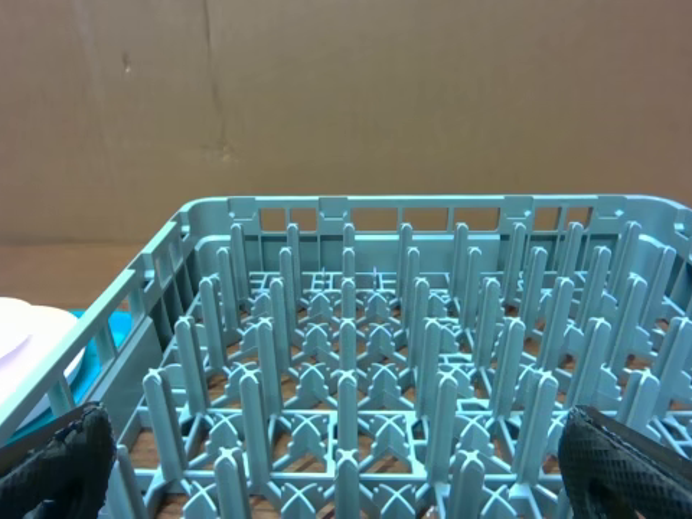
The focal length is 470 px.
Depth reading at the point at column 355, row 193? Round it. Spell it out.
Sixty centimetres
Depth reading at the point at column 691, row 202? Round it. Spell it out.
Sixty centimetres
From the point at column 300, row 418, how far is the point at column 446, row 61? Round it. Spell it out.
Forty-two centimetres
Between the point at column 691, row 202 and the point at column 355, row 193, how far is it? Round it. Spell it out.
Forty-three centimetres
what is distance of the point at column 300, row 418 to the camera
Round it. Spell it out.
Thirty-one centimetres
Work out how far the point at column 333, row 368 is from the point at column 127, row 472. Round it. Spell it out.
Nineteen centimetres
